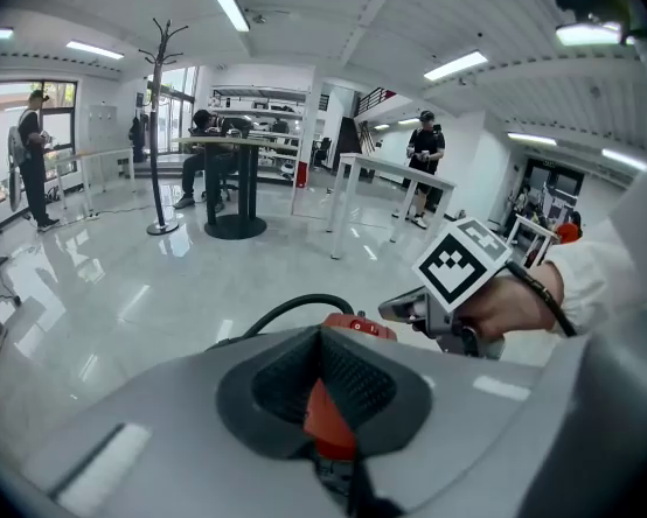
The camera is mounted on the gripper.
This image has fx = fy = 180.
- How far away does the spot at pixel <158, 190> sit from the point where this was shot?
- 1015 mm
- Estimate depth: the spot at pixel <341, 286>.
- 1052 mm
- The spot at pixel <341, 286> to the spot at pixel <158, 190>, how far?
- 1563 mm
